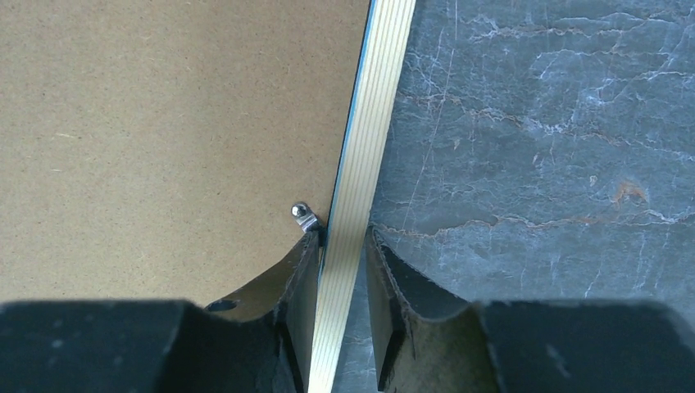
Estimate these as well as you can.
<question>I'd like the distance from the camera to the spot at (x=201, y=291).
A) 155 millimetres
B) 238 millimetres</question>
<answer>A</answer>
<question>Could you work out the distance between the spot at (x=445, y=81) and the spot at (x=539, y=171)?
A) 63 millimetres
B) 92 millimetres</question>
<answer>A</answer>
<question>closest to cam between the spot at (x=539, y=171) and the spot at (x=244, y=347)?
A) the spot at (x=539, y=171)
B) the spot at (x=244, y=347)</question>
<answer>B</answer>
